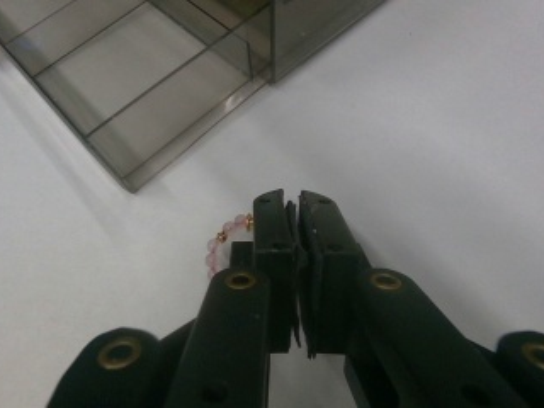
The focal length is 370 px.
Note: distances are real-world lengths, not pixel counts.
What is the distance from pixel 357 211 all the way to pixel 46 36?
0.161m

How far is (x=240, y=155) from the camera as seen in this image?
5.40 inches

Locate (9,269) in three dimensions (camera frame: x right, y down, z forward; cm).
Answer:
(-8.8, 2.2, 11.9)

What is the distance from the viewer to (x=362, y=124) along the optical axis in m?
0.142

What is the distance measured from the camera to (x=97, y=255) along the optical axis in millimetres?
121

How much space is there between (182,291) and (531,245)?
0.366 ft

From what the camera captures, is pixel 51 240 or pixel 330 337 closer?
pixel 330 337

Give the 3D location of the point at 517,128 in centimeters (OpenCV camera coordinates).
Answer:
(9.1, -2.8, 14.0)

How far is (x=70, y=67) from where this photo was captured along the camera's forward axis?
157 mm

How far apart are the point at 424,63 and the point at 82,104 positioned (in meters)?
0.142

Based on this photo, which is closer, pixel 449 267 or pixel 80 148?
pixel 449 267

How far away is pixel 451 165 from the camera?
0.134m

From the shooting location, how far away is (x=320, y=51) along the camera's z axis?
158mm

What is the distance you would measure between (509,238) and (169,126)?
0.390 ft

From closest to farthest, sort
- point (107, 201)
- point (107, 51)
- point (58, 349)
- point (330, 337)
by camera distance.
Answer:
point (330, 337), point (58, 349), point (107, 201), point (107, 51)

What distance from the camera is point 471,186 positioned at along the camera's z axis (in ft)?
0.427

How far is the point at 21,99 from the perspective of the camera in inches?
5.97
